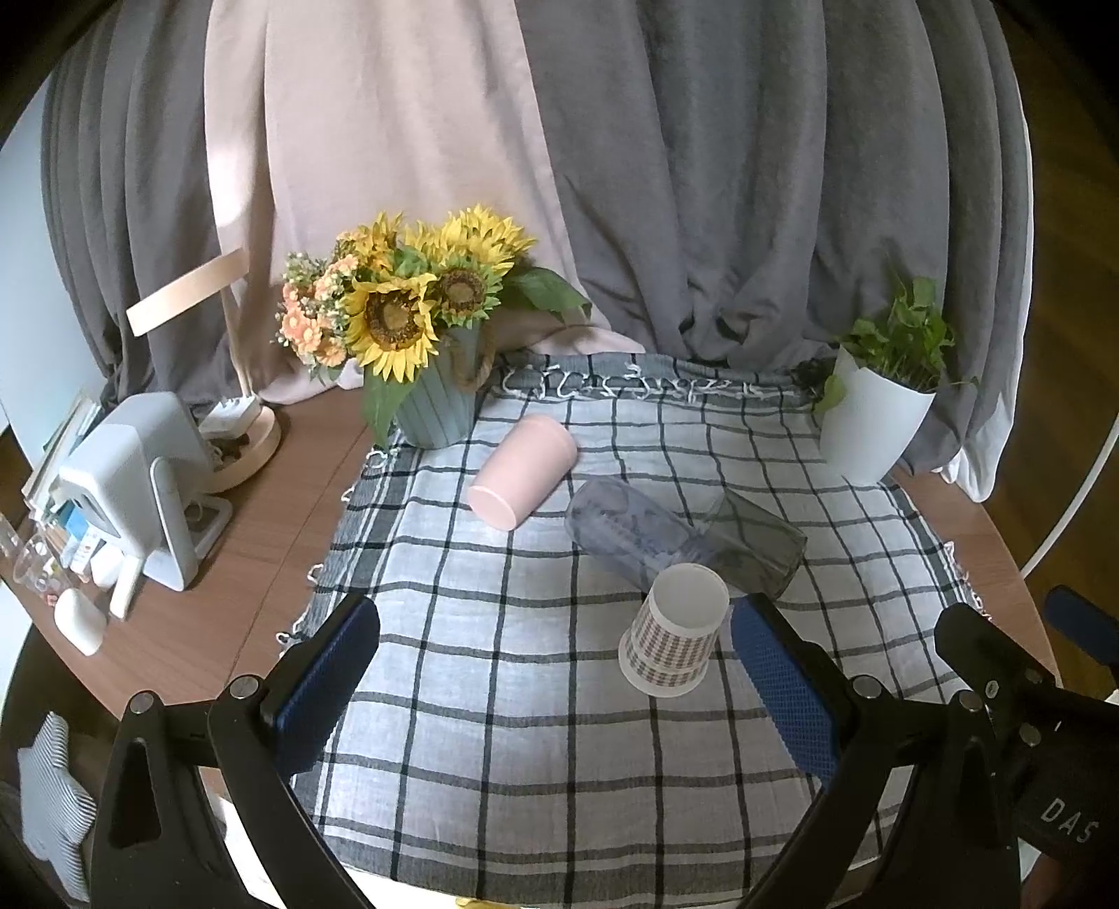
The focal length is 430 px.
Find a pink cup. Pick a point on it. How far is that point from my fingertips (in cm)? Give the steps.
Where the fingertips would meet: pixel (553, 587), depth ≈ 13.1 cm
Pink cup: pixel (530, 462), depth ≈ 40.2 cm
Forward = object depth - fingertip depth = 40.2 - 13.1 = 27.1 cm
Right of the fingertips ≈ -2.2 cm
Down from the fingertips ≈ -4.6 cm
Total distance = √(forward² + right² + down²) = √(27.1² + (-2.2)² + (-4.6)²) = 27.6 cm
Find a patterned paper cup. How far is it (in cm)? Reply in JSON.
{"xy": [666, 645], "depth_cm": 25.2}
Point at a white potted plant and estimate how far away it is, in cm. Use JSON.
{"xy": [880, 389], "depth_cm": 36.4}
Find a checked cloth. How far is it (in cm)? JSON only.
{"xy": [495, 759], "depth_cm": 25.3}
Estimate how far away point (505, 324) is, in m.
0.567
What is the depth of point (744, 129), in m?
0.351
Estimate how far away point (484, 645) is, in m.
0.322
